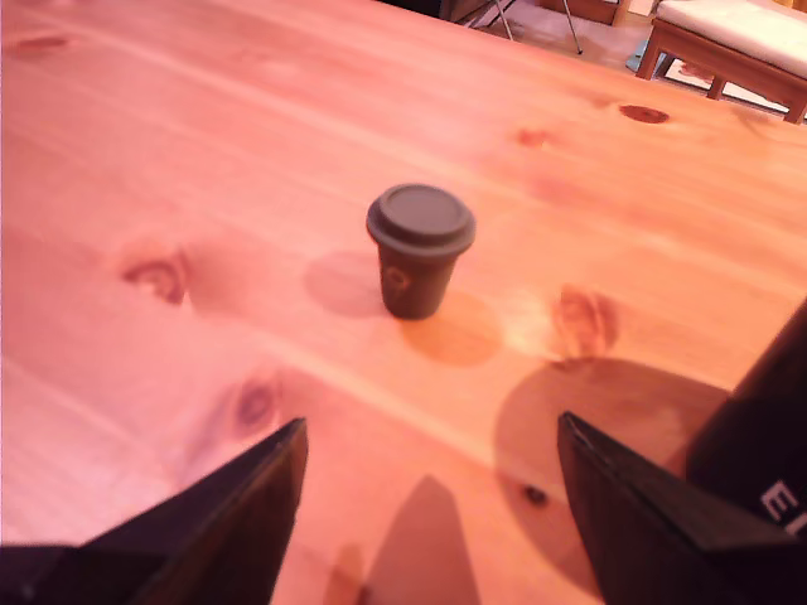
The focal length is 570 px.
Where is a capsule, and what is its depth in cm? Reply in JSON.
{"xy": [420, 250], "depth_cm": 18.0}
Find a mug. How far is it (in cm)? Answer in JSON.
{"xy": [758, 441], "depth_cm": 14.1}
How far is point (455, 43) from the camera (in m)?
0.399
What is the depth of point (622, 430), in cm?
18.4
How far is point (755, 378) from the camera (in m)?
0.148
